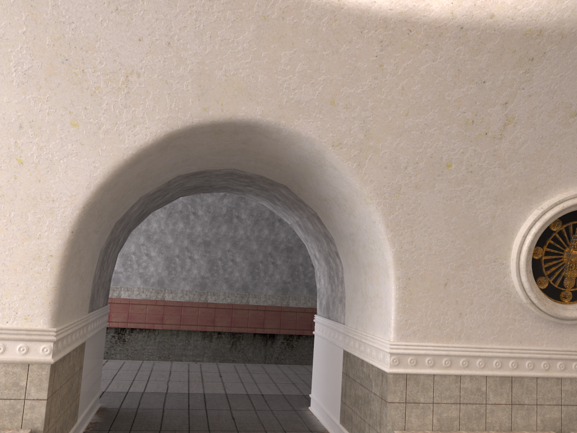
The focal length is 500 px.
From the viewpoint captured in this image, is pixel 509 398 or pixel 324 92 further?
pixel 509 398

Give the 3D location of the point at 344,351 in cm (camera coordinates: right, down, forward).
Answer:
(61, 147, 544)

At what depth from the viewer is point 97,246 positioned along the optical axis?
4876 mm

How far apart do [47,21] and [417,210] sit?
3032 millimetres

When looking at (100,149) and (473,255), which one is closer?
(100,149)

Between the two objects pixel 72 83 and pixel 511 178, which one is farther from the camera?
pixel 511 178

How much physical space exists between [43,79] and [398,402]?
3678 millimetres

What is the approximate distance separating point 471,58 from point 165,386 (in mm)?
6107

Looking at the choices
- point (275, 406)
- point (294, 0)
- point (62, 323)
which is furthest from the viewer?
point (275, 406)

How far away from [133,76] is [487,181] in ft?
9.50

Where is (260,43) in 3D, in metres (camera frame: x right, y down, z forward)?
(-0.19, -1.16, 3.36)

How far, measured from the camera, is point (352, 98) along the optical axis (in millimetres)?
3678

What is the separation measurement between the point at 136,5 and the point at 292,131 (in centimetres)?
135

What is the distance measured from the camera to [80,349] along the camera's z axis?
4755 millimetres

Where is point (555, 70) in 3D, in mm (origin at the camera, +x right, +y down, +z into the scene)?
(1970, -1077, 3681)

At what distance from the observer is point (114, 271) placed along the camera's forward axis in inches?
457

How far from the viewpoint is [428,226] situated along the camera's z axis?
167 inches

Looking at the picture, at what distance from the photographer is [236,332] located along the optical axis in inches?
478

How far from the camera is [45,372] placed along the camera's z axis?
372 cm

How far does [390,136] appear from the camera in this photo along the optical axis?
3.88m

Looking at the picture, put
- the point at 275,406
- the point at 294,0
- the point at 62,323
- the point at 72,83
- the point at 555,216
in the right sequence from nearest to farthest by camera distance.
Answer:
the point at 294,0, the point at 72,83, the point at 62,323, the point at 555,216, the point at 275,406

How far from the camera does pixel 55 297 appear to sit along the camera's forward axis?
12.4 ft

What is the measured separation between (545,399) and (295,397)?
3.64 metres
